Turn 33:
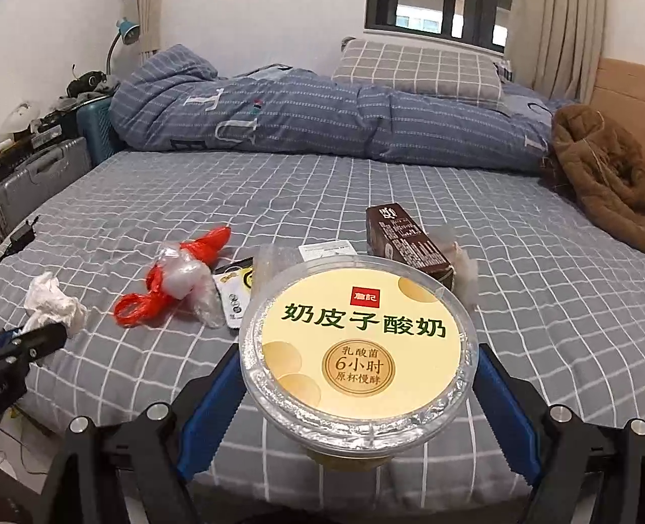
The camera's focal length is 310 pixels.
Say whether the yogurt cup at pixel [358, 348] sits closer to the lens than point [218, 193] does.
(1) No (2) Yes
(2)
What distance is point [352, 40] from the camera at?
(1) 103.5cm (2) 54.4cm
(1)
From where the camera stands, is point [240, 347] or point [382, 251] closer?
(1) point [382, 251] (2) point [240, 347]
(2)
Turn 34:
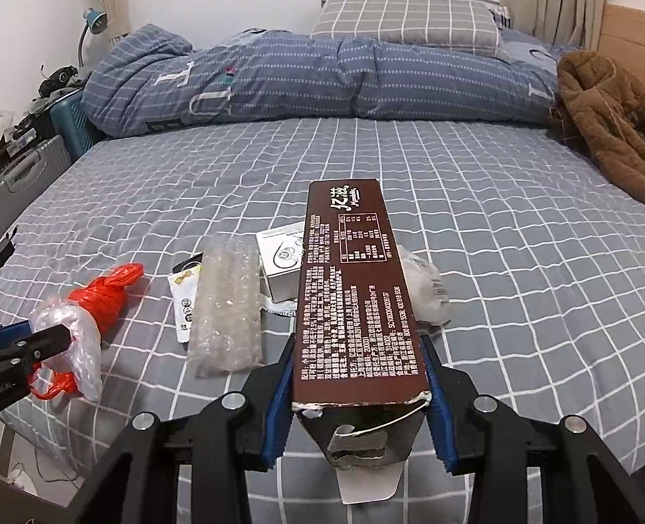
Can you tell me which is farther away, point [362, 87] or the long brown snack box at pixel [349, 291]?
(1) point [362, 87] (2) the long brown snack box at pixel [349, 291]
(1)
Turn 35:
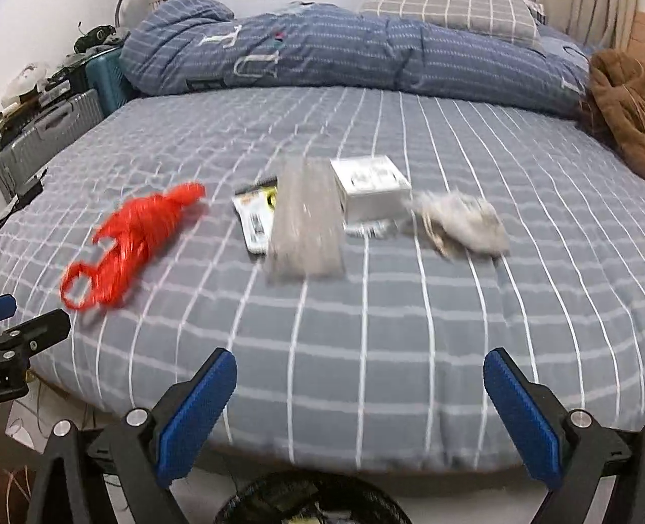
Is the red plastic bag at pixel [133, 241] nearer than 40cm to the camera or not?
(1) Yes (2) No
(1)
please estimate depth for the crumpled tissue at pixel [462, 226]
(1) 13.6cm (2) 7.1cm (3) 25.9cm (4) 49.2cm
(3)
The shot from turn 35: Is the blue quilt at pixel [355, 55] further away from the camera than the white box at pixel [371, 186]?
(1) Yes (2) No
(1)
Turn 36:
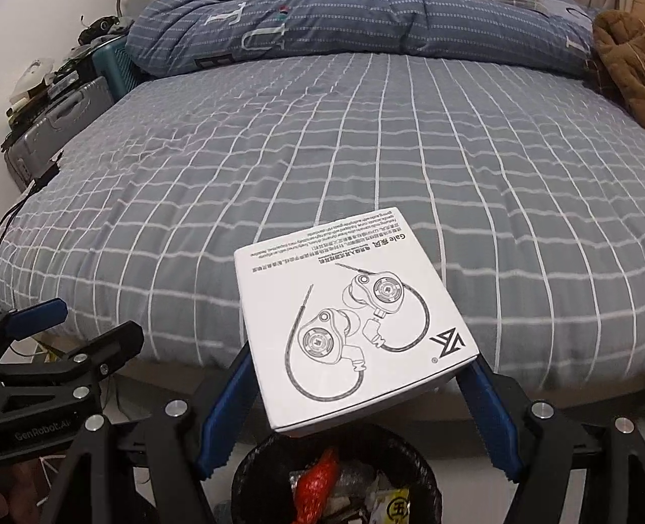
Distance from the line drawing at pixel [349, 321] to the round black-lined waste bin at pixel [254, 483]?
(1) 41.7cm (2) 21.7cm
(1)
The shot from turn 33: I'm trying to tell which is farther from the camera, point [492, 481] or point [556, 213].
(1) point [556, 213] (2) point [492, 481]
(1)
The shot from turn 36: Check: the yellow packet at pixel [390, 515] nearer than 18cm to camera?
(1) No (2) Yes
(1)
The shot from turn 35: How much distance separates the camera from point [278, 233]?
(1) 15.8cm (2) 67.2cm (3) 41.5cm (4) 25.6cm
(4)
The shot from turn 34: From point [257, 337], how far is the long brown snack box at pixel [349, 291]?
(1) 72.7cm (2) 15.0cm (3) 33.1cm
(2)
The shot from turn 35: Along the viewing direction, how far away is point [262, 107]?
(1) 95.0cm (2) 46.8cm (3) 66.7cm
(3)
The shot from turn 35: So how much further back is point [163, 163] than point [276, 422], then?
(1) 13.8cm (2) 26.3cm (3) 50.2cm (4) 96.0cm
(2)
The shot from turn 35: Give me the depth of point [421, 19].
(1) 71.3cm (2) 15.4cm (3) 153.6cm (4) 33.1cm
(1)
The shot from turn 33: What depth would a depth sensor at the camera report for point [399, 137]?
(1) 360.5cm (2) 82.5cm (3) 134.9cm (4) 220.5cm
(2)
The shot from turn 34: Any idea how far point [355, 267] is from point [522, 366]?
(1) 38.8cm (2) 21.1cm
(2)
